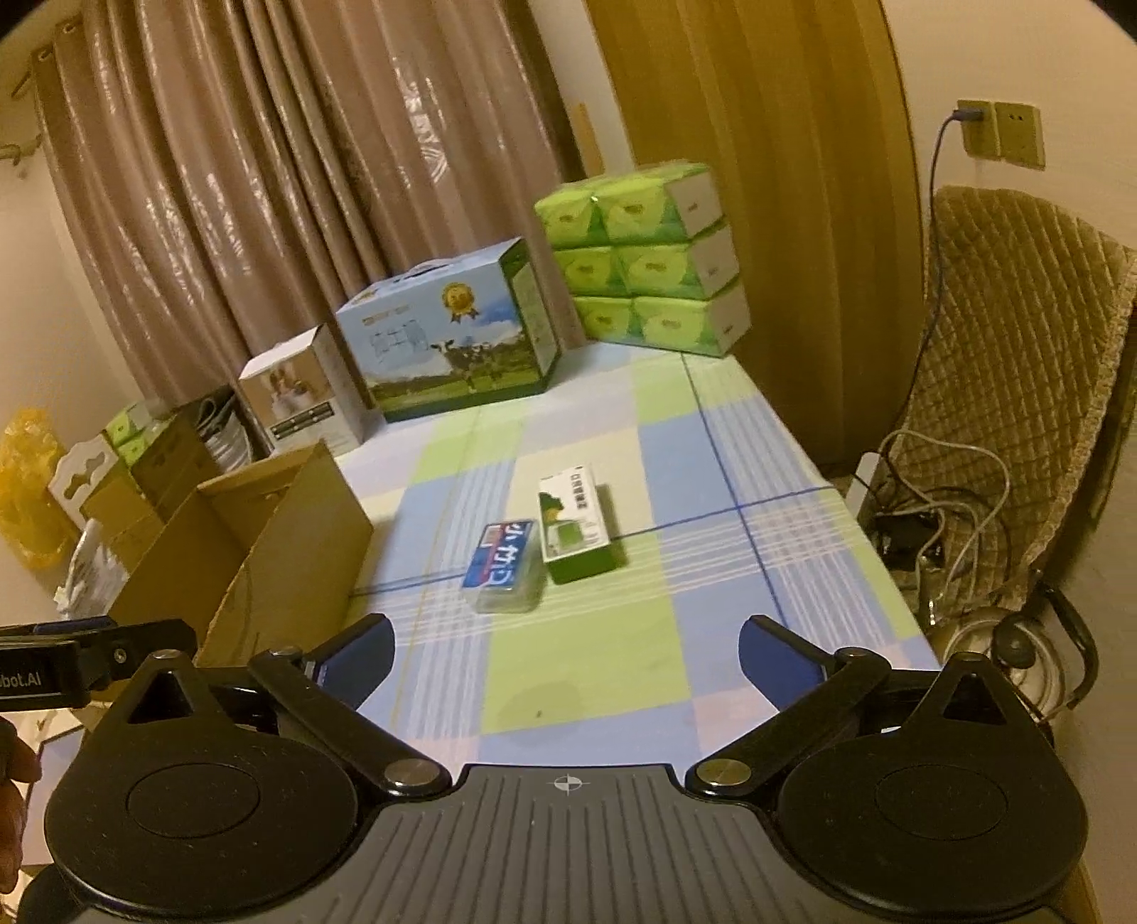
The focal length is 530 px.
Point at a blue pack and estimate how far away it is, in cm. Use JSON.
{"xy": [503, 566], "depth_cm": 43.7}
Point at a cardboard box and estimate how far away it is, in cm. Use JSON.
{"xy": [299, 555], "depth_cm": 43.4}
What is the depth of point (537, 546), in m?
0.463
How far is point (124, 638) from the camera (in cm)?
15.0
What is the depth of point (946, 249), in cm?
59.4
